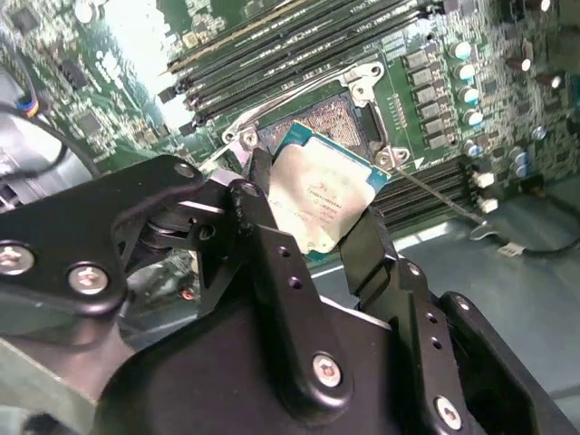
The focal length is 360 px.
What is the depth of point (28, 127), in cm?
23.4
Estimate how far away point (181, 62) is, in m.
0.199
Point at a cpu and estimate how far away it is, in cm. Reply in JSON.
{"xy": [319, 202], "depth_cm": 14.6}
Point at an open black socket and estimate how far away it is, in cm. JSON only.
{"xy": [322, 122], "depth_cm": 21.7}
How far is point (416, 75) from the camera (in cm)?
19.9
